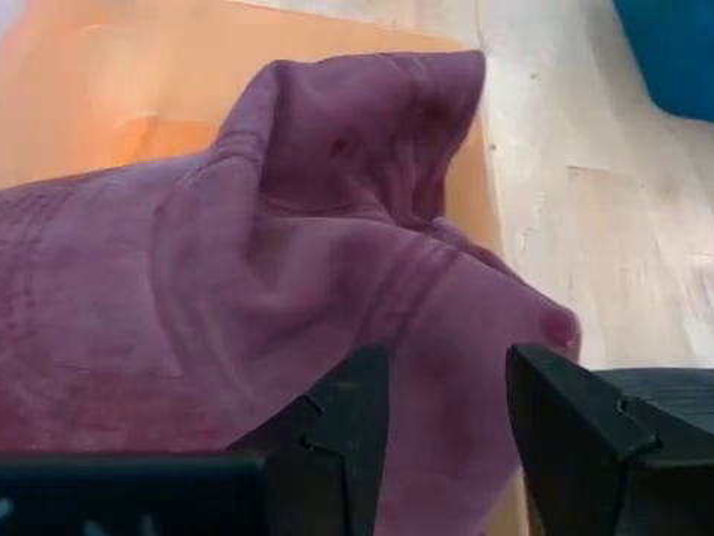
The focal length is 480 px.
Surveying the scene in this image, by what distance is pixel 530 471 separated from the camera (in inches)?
3.46

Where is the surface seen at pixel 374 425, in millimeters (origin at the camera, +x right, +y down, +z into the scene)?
(3, 26, 80)

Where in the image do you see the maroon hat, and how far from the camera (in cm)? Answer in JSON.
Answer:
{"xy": [220, 268], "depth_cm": 12.0}

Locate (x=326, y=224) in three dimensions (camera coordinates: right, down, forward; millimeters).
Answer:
(-8, -11, 127)

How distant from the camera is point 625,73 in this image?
346 mm

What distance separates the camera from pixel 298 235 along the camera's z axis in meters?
0.127

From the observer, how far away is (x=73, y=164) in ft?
0.782

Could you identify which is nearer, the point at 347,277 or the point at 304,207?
the point at 347,277

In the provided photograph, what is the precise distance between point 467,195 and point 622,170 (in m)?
0.160

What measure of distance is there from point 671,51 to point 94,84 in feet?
1.142

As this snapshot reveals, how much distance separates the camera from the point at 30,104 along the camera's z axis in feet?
0.688

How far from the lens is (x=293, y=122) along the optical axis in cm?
15.5

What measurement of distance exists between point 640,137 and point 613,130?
1.9 centimetres

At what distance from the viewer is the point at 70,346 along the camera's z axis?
0.468 ft

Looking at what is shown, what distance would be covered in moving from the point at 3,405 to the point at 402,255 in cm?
12.2

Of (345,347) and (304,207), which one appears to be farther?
(304,207)

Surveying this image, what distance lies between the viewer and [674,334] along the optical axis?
0.748ft

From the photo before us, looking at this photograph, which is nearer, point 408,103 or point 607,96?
point 408,103
